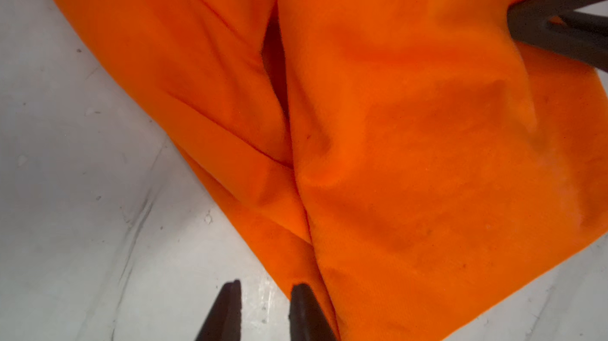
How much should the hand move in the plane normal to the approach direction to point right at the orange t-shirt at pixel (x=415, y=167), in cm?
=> right 6 cm / up 2 cm
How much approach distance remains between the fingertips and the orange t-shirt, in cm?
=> 4 cm
